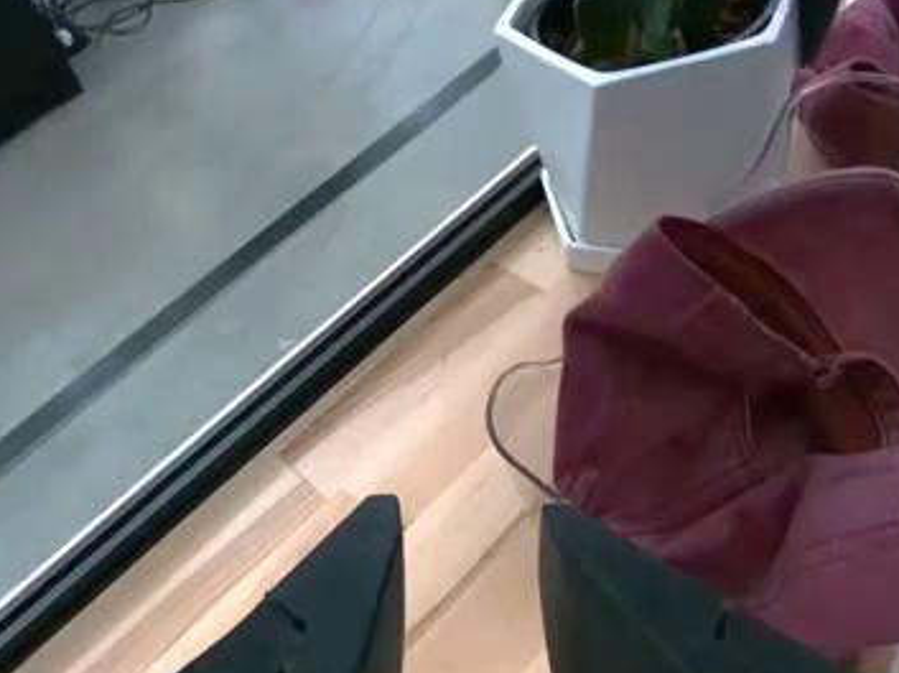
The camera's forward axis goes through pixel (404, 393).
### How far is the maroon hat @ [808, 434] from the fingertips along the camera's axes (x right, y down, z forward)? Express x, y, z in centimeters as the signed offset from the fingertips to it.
(14.3, -0.3, 20.1)

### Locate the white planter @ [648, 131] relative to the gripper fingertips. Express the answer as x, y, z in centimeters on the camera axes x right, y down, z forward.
(10.1, -13.8, 26.4)

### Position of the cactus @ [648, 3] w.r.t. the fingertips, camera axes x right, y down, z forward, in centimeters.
(9.7, -19.0, 25.1)

